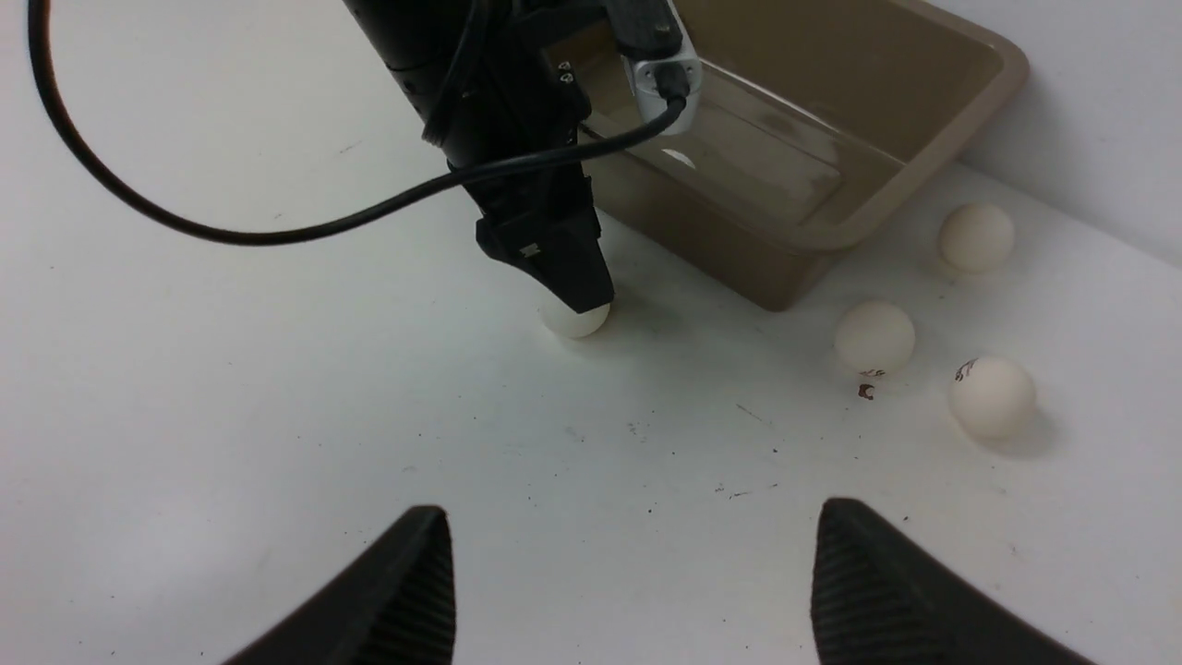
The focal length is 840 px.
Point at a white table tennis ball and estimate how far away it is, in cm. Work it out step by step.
Location: (979, 224)
Edge pixels: (976, 203), (976, 272)
Size in the image = 272 - 203 = 69 px
Actual size: about 4.0 cm
Distance from the camera = focal length * actual size / size in the image = 840 * 4.0 / 69 = 48.7 cm
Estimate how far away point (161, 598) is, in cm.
37.0
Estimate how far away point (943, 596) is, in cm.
8.7
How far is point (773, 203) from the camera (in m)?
0.530
